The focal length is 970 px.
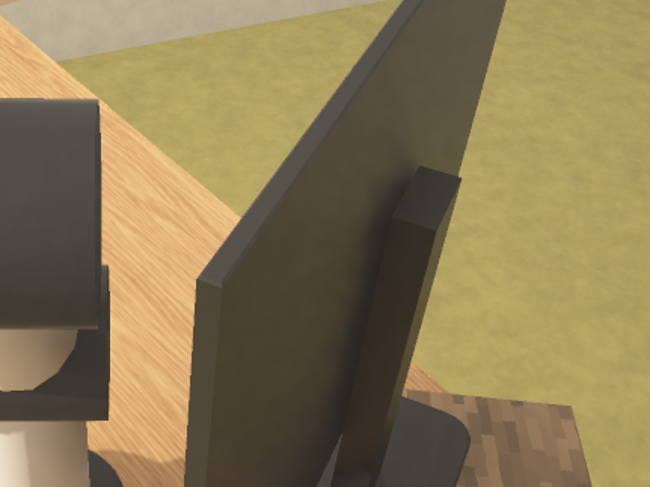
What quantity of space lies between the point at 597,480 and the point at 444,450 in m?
1.334

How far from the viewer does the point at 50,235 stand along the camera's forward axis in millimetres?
335

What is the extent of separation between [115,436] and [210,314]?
1.642 ft

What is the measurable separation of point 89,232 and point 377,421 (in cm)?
33.5

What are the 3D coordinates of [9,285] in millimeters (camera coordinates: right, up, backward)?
(-113, -15, -340)

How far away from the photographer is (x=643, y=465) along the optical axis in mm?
2035

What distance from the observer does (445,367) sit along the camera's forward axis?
2.171 m

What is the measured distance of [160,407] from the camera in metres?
0.771

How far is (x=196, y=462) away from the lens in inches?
12.58

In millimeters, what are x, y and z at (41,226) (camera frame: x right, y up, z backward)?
(-100, 6, -334)

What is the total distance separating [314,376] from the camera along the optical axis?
471 millimetres

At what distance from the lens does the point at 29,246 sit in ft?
1.096

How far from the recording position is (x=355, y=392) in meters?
0.621

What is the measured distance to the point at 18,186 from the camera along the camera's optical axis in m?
0.332

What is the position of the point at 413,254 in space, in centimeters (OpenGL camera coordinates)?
(4.8, -0.6, -54.4)
